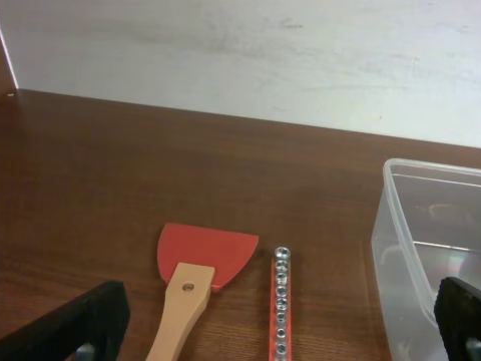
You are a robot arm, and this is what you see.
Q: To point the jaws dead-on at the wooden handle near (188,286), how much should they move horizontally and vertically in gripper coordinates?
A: To center the wooden handle near (188,286) on the tool axis, the gripper moves 3.2 inches left and 5.1 inches down.
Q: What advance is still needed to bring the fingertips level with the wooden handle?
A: About 5.4 inches along the axis.
